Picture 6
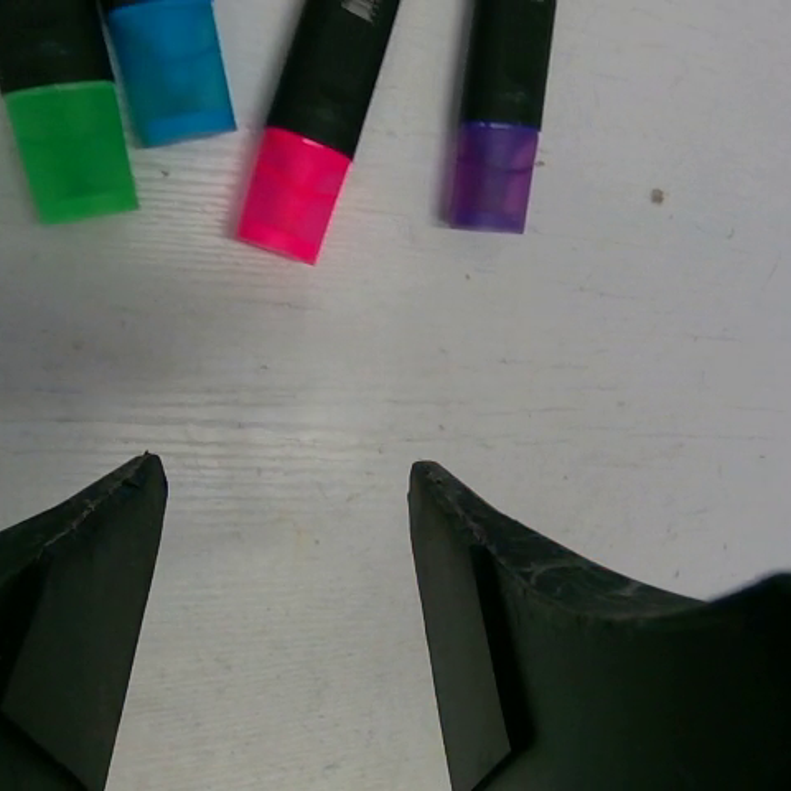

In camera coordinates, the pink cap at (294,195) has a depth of 18.1 cm.
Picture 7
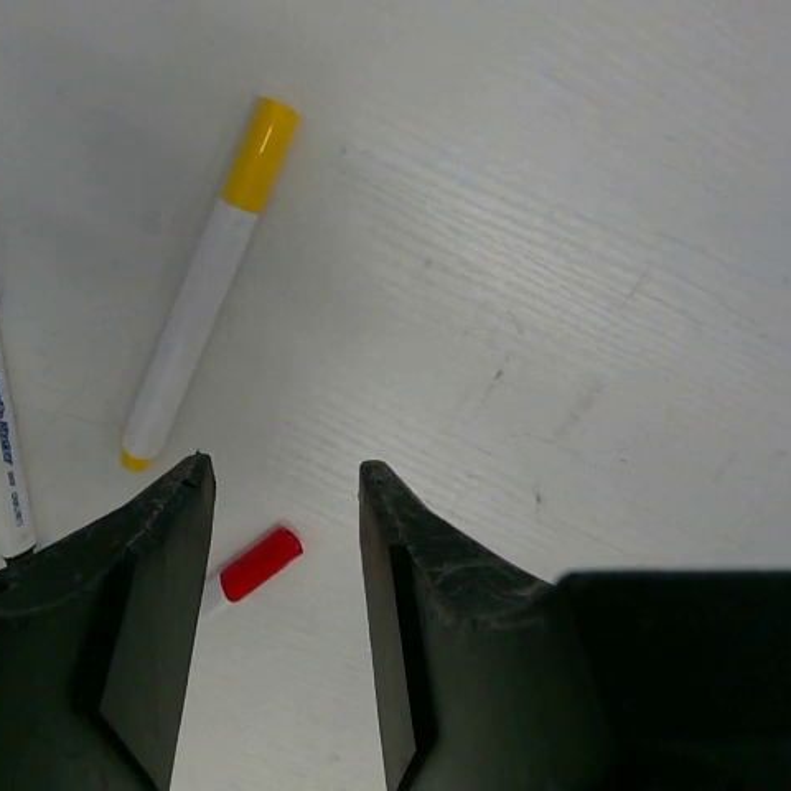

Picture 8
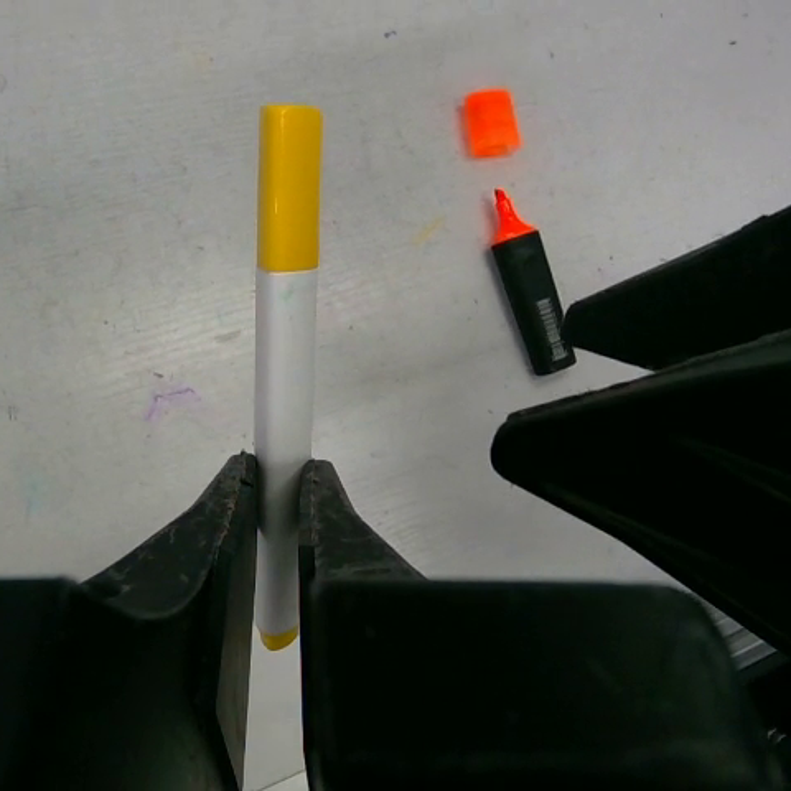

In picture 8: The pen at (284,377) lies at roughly 13.2 cm from the camera.
